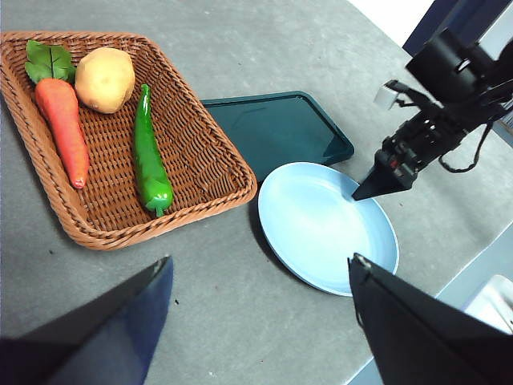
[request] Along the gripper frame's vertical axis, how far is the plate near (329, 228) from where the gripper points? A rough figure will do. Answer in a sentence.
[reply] The TCP, moving up or down in the gripper frame to center on the plate near (329, 228), needs to go 144 millimetres down.
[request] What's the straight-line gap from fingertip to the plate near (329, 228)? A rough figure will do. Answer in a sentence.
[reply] Distance is 366 millimetres.
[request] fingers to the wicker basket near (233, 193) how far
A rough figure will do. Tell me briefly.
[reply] Approximately 247 millimetres.
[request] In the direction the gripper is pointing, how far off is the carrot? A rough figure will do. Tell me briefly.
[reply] Looks like 257 millimetres.
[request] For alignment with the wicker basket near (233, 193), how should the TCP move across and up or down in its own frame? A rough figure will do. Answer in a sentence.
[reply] The alignment correction needed for the wicker basket near (233, 193) in the tool frame is 30 millimetres to the left and 61 millimetres down.
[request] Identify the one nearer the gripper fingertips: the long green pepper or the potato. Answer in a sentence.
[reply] The long green pepper is nearest.
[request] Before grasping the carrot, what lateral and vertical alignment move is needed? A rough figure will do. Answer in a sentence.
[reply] Move 206 millimetres to the left and 2 millimetres up.
